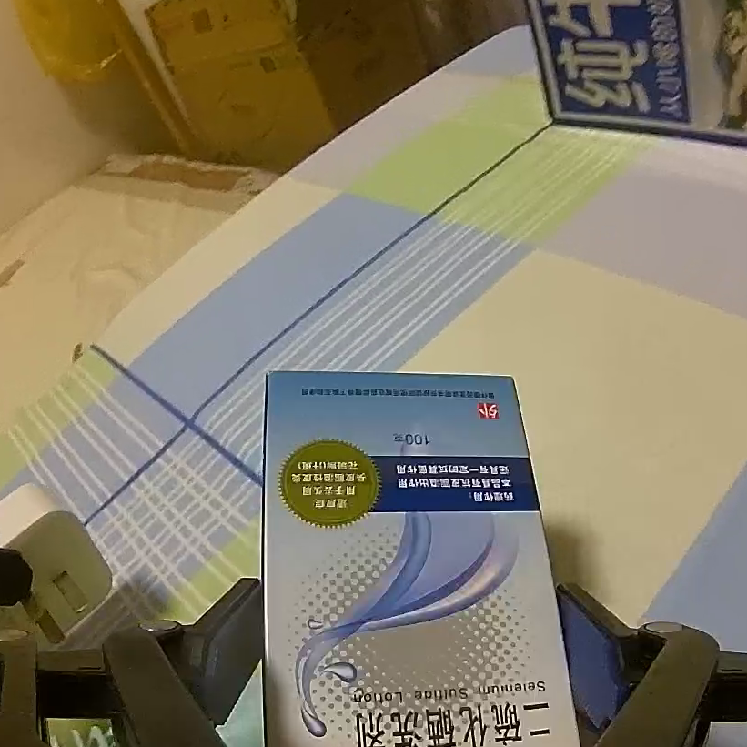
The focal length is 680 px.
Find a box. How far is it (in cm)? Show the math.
Pixel: (413, 635)
Opposite edges: (265, 586), (552, 586)
Size in pixels = 552 - 265 = 287 px
True size ≈ 5.3 cm
Depth = focal length * true size / size in pixels = 680 * 5.3 / 287 = 12.6 cm
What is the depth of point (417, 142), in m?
0.422
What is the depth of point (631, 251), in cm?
30.1
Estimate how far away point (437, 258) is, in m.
0.337
